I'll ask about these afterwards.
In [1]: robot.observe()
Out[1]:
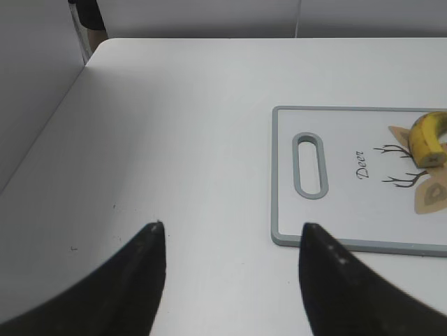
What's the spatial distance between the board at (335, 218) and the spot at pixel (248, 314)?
Approx. 5.7 inches

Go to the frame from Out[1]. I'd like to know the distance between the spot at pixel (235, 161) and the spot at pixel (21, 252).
Approx. 10.9 inches

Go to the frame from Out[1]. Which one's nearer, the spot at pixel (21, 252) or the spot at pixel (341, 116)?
The spot at pixel (21, 252)

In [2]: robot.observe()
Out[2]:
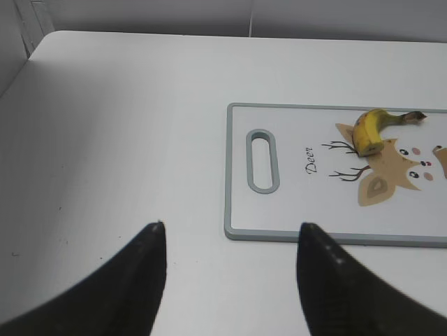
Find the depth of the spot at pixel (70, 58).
Approx. 24.3 inches

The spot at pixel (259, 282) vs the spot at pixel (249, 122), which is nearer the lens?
The spot at pixel (259, 282)

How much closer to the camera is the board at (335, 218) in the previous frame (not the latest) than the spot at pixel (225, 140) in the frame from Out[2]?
3.7 inches

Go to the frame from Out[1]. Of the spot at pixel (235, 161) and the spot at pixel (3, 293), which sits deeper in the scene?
The spot at pixel (235, 161)

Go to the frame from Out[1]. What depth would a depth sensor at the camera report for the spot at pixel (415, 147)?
Approx. 17.0 inches

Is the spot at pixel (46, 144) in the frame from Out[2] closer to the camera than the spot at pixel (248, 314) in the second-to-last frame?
No

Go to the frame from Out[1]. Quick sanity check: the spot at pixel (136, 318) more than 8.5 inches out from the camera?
No

